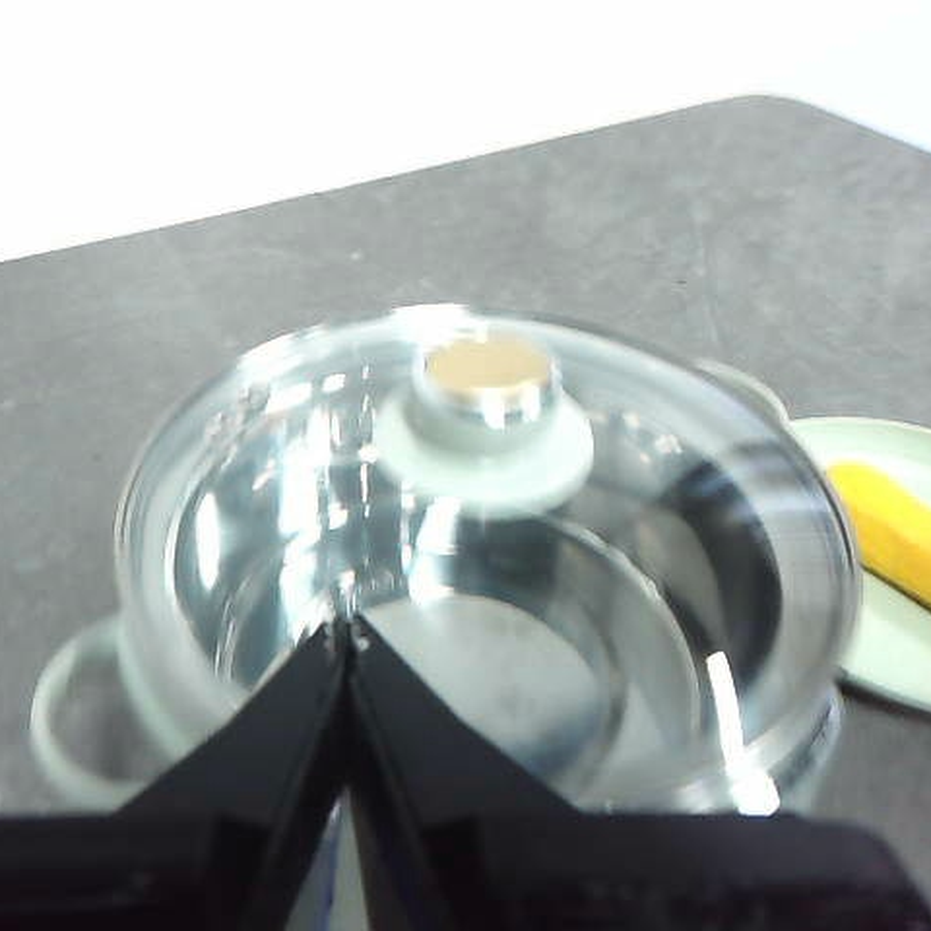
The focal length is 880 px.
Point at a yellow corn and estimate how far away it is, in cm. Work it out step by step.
Position in the image: (900, 532)
Opposite edges: (871, 571), (918, 499)
Span in pixels = √((918 - 871)² + (571 - 499)²) = 86 px
Actual span ≈ 4.1 cm
Distance from the camera = focal length × actual span / span in pixels = 880 × 4.1 / 86 = 42.0 cm
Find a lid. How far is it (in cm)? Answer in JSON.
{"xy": [590, 542], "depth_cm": 40.1}
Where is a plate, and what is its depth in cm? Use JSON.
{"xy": [897, 658], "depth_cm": 41.1}
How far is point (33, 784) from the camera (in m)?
0.385
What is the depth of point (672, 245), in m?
0.736
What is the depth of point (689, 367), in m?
0.356
